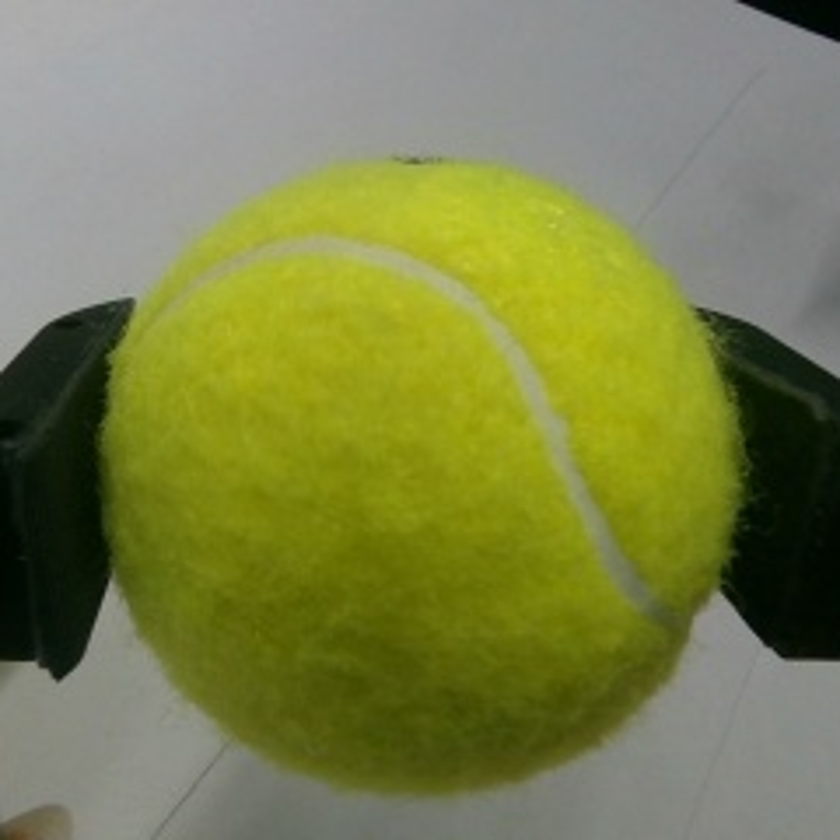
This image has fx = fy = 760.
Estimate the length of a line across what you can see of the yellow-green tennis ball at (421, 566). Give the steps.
Physical size: about 5.0 cm
Opposite edges: (421, 166), (421, 789)
Size in pixels = 789 - 166 = 623 px
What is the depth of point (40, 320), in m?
0.223
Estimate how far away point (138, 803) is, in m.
0.155
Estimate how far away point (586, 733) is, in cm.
6.1
